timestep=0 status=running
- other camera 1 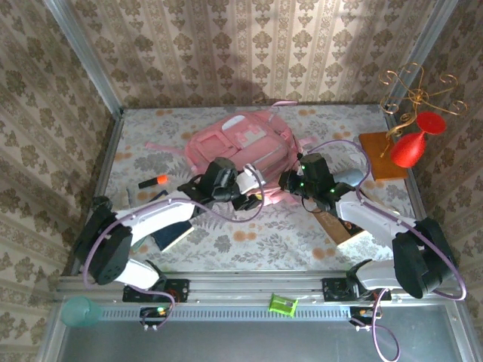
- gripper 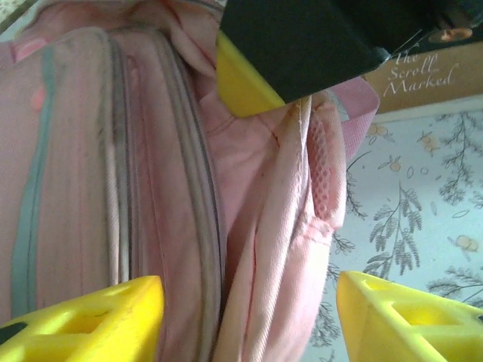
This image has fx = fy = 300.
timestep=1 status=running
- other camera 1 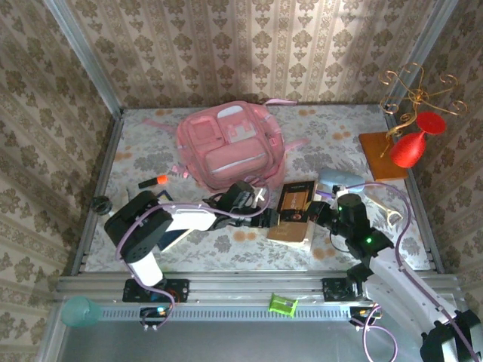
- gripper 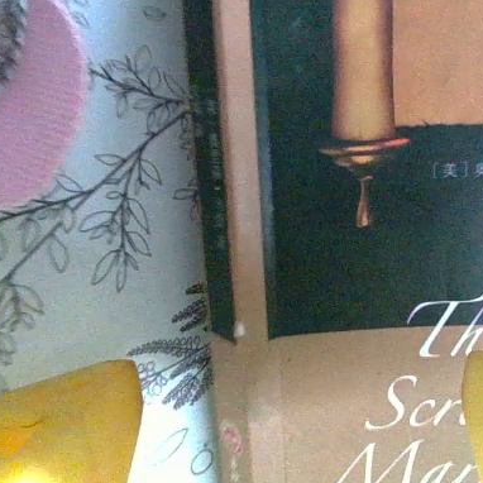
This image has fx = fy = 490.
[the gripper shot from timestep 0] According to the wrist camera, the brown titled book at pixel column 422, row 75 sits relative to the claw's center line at 1.7 inches up.
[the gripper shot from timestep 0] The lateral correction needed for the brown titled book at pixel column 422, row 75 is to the right.
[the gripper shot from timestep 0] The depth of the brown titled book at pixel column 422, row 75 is 10.5 inches.
